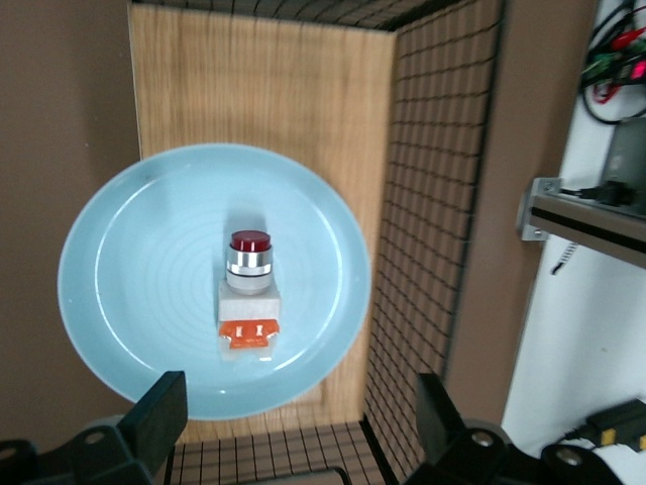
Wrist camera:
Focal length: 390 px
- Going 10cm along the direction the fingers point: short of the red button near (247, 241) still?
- no
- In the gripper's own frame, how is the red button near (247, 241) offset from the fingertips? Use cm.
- It's 3.5cm left, 5.9cm up and 6.8cm forward in the gripper's frame.
